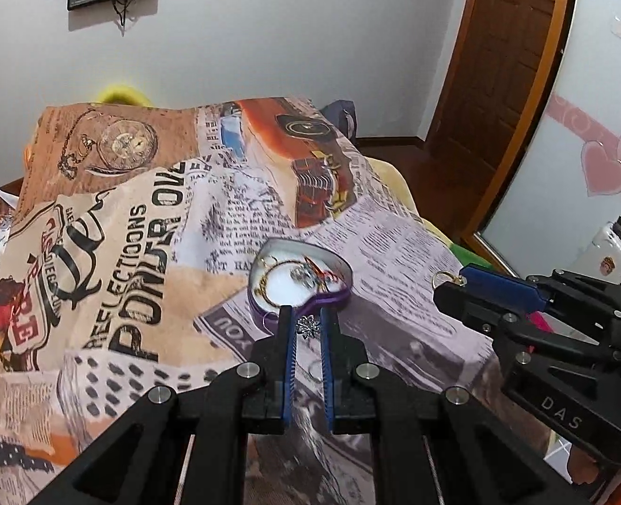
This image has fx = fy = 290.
deeper of the spot at (548,138) and the spot at (137,394)	the spot at (548,138)
the small silver flower-shaped charm range from camera	10.1 inches
pixel of the purple heart-shaped tin	(343,298)
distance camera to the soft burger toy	can't see any soft burger toy
which farther the spot at (371,63) or the spot at (248,400)	the spot at (371,63)
